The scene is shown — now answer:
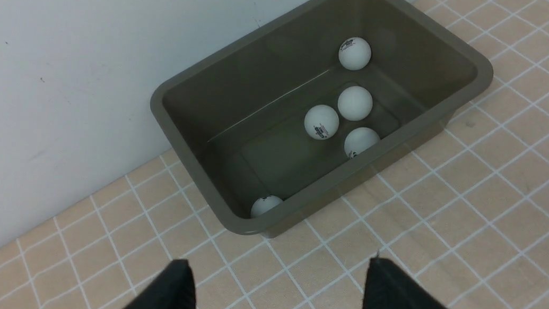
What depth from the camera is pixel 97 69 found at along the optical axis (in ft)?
1.606

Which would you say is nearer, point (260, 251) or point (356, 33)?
point (260, 251)

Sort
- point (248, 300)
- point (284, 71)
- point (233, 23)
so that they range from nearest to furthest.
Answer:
point (248, 300) → point (233, 23) → point (284, 71)

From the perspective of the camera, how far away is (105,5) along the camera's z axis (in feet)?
1.481

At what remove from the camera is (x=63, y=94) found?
48.6cm

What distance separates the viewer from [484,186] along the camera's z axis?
1.640 ft

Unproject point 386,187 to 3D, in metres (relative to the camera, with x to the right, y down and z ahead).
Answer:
(0.121, 0.035, 0.519)

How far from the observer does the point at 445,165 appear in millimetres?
522

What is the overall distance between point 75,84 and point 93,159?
0.347ft

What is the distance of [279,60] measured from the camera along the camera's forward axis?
1.926ft

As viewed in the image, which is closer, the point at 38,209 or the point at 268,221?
the point at 268,221

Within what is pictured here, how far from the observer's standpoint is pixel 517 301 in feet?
1.402

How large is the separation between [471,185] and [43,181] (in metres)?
0.469

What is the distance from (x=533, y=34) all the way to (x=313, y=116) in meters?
0.304

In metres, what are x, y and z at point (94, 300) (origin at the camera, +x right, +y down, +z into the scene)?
(-0.190, 0.154, 0.499)

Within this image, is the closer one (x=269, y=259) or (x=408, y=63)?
(x=269, y=259)

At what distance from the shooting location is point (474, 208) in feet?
1.599

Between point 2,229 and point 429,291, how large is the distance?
1.559 feet

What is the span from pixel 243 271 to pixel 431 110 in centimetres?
24.5

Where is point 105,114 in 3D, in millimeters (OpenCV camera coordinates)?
(-186, -44, 528)

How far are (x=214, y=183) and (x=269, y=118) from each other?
0.166m

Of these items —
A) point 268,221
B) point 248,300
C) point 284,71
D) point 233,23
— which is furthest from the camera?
point 284,71

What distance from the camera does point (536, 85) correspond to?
1.849 feet
